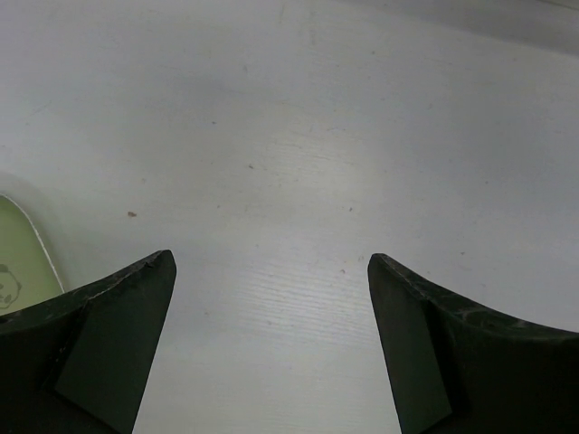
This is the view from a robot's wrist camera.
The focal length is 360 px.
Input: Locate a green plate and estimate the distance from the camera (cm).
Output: (20, 262), 27.1 cm
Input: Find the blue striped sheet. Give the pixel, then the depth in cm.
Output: not found
